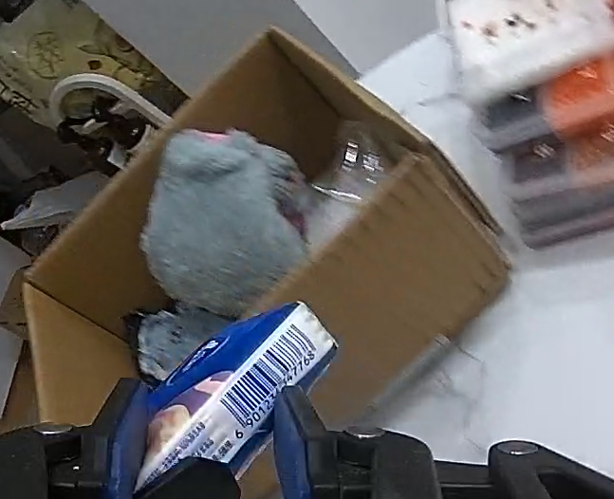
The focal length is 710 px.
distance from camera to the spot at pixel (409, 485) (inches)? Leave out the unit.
3.3
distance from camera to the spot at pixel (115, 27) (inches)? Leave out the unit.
38.1
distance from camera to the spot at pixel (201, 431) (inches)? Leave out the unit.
5.2
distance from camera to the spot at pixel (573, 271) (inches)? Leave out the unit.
11.9
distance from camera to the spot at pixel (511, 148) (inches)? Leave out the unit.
11.6
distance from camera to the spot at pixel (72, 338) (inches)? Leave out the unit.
14.9
